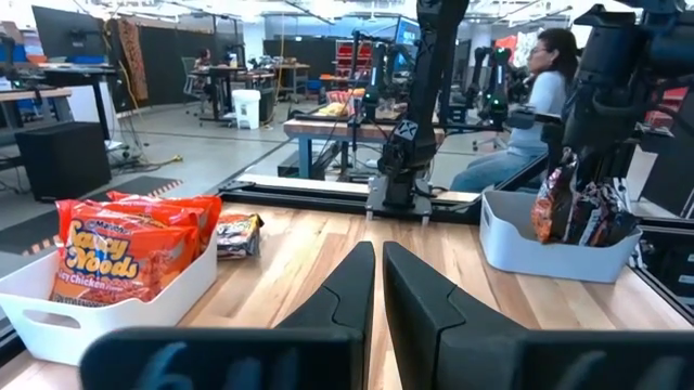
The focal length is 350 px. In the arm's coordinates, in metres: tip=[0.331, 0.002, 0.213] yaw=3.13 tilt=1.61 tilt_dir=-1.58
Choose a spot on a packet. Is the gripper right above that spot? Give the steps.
Packet: pixel (119, 252)
Where the gripper would land: below the image
Offset right in the image: about -0.249 m
Offset up in the image: about 0.232 m
Image right, in the arm's axes = (cos(yaw), sin(yaw)) = (cos(3.13), sin(3.13)) = (-1.000, 0.012)
Image up, in the arm's axes = (-sin(yaw), cos(yaw)) = (-0.012, -1.000)
Move = offset right * image right + offset up * image up = -0.249 * (-1.000, 0.012) + 0.232 * (-0.012, -1.000) = (0.246, -0.235) m
Goal = tip + move = (0.331, 0.002) + (0.246, -0.235) = (0.577, -0.233) m
Length of the move = sqrt(0.246^2 + (-0.235)^2) = 0.340 m
Lined up (within 0.02 m)? 0.340 >= 0.02, so no
